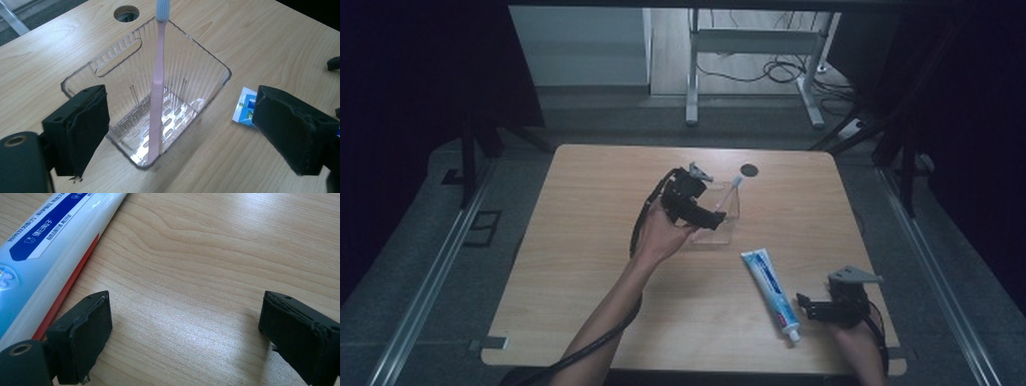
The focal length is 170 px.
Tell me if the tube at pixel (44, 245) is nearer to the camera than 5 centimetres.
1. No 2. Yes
1.
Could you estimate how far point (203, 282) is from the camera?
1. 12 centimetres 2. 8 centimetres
1.
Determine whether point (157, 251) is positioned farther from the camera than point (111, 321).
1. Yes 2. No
1.
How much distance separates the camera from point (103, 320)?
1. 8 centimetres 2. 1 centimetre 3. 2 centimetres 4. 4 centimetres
1.
